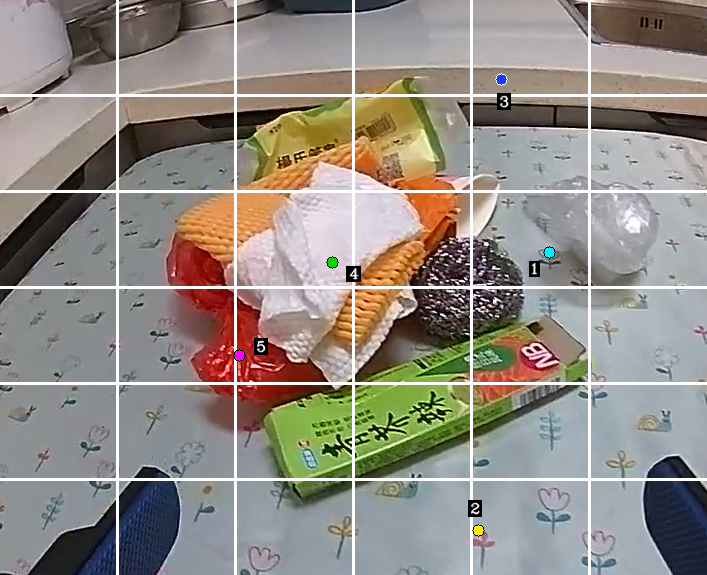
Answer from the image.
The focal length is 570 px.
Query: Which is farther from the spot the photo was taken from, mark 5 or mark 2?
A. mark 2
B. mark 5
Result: B
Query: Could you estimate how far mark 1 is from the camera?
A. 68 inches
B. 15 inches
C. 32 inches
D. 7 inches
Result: B
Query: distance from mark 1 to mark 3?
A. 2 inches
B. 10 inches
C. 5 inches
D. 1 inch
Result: B
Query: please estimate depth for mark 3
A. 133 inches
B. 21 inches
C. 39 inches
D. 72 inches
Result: B
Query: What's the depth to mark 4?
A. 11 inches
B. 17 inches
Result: A
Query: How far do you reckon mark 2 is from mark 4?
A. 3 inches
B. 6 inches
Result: B
